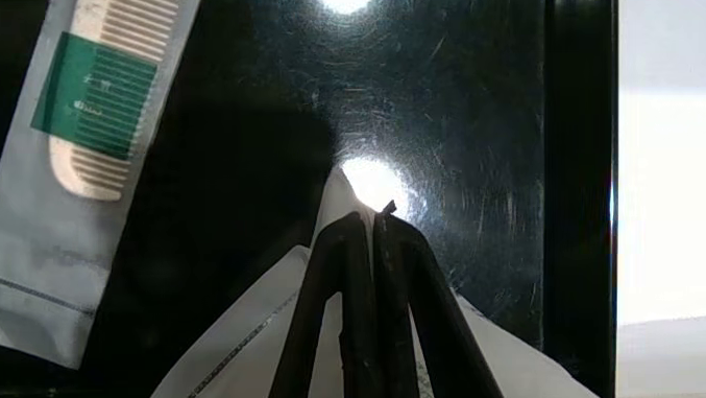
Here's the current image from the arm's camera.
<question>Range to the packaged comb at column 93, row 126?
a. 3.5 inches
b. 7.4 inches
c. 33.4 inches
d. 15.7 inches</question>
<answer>b.</answer>
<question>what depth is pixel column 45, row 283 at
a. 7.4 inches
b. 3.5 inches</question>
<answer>a.</answer>
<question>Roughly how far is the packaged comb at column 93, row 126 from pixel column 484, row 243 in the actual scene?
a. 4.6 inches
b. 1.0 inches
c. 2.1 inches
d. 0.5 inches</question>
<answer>a.</answer>
